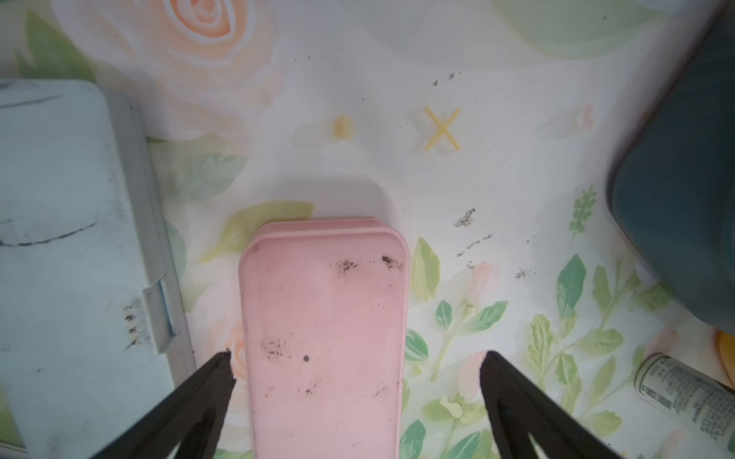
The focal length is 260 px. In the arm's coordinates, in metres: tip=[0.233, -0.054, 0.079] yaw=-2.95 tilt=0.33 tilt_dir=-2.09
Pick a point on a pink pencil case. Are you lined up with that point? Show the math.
Pink pencil case: at (322, 271)
Going straight down, the gripper lands at: (343, 310)
Error right in the image ~ -0.009 m
Error up in the image ~ 0.021 m
Image right, in the arm's axes = (cos(yaw), sin(yaw)) = (cos(-2.95), sin(-2.95)) = (-0.982, -0.190)
Image up, in the arm's axes = (-sin(yaw), cos(yaw)) = (0.190, -0.982)
Move = error right * image right + error up * image up = -0.009 * (-0.982, -0.190) + 0.021 * (0.190, -0.982) = (0.013, -0.019) m
Target = tip + move = (0.233, -0.054) + (0.013, -0.019) = (0.246, -0.073) m
Length of the move = sqrt(0.013**2 + (-0.019)**2) = 0.023 m
Lined up (within 0.02 m)? 0.023 >= 0.02, so no
